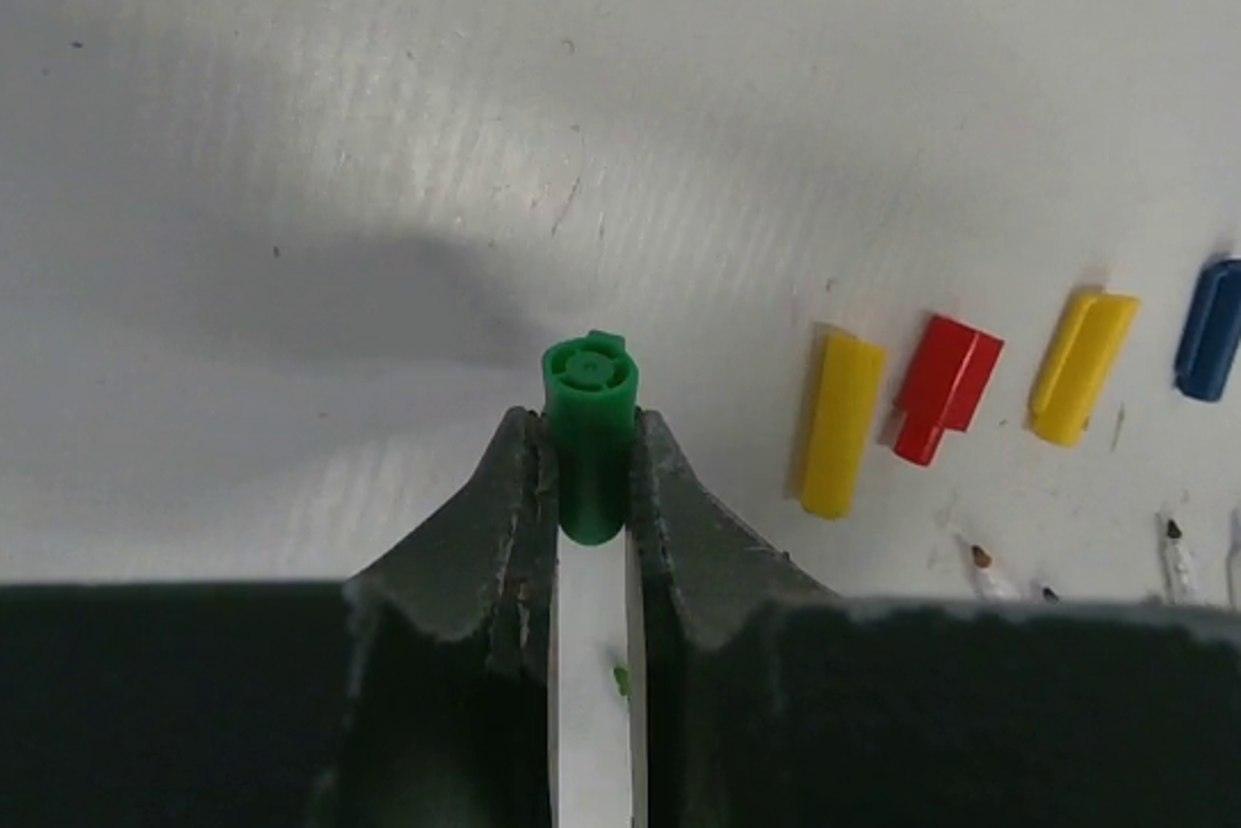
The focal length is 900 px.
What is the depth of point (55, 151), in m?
0.119
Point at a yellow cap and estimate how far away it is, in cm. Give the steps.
Position in the image: (1096, 318)
Edge pixels: (1047, 438), (1107, 294)
Size in pixels = √((1107 - 1047)² + (438 - 294)²) = 156 px
Physical size ≈ 3.9 cm
Distance from the camera = focal length × physical size / size in pixels = 900 × 3.9 / 156 = 22.5 cm
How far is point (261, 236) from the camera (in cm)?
13.4
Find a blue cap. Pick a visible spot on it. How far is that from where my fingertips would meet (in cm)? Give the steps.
Where the fingertips would meet: pixel (599, 430), depth ≈ 14.9 cm
Blue cap: pixel (1228, 283), depth ≈ 24.7 cm
Ahead = object depth - fingertip depth = 24.7 - 14.9 = 9.8 cm
Right of the fingertips ≈ 17.6 cm
Down from the fingertips ≈ -2.9 cm
Straight-line distance = √(ahead² + right² + down²) = √(9.8² + 17.6² + (-2.9)²) = 20.4 cm
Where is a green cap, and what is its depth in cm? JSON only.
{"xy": [589, 375], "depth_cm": 12.3}
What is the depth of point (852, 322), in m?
0.194
